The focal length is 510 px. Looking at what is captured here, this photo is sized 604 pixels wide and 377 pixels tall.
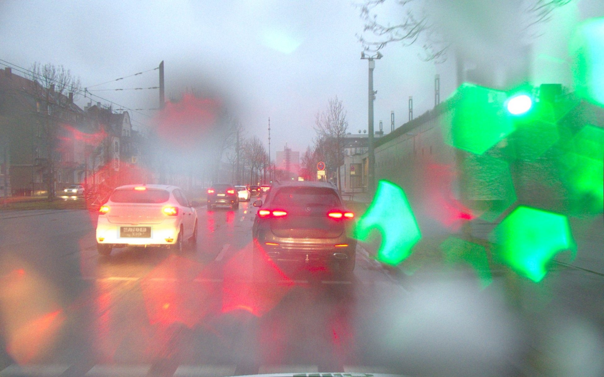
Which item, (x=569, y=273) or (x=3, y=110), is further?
(x=3, y=110)

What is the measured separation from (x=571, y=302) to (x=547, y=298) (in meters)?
0.28

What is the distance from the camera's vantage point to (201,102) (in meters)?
41.4

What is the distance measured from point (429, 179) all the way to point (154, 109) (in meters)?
19.9

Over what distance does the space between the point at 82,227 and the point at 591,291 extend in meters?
8.79

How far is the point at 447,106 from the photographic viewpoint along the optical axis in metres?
34.7

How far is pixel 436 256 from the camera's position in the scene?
381 inches

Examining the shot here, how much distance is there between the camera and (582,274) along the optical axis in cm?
791

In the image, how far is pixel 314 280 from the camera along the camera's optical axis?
812 cm

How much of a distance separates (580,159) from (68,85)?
122 ft

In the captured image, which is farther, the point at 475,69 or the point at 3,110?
the point at 3,110

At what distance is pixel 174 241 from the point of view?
1027 cm

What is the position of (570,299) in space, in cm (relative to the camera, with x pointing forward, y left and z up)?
(643, -334, -138)

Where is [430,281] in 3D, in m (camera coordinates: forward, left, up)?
(8.19, -1.99, -1.48)

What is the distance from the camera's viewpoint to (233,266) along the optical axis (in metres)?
8.07

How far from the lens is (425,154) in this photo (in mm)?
38525

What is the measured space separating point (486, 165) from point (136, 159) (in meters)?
21.8

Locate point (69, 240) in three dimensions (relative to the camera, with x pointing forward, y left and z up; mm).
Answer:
(9828, 4586, -1020)

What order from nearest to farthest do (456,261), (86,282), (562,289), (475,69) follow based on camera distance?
(475,69) < (562,289) < (456,261) < (86,282)

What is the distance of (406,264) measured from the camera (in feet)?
30.1

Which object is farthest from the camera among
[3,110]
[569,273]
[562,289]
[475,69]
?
[3,110]

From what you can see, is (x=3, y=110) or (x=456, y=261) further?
(x=3, y=110)

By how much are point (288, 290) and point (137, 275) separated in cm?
361
